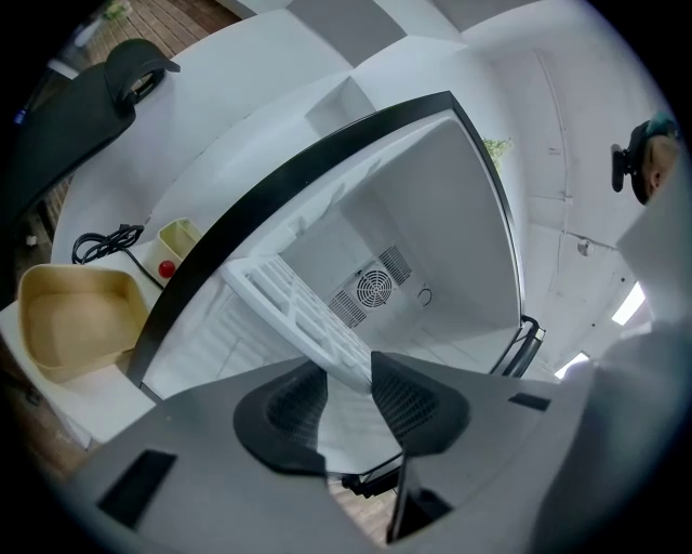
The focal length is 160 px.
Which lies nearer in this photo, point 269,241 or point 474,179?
point 269,241

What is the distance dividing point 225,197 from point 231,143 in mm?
177

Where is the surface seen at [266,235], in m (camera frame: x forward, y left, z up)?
(0.088, 0.046, 0.023)

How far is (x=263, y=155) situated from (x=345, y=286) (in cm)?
49.9

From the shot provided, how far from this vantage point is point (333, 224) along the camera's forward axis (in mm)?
290

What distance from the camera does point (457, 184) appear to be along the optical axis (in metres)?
0.159

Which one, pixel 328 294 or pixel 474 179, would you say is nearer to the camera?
pixel 474 179

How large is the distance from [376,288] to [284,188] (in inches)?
11.12

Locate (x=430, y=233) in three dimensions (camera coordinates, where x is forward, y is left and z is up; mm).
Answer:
(265, -149, 74)

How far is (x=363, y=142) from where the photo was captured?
8.9cm

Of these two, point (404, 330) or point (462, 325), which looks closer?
point (462, 325)

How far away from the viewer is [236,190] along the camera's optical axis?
427mm

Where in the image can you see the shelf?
(298, 307)

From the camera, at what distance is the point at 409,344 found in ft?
1.170

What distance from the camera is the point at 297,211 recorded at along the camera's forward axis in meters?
0.093

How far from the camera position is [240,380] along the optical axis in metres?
0.065

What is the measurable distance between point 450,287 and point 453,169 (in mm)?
254

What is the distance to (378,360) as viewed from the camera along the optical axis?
3.91 inches
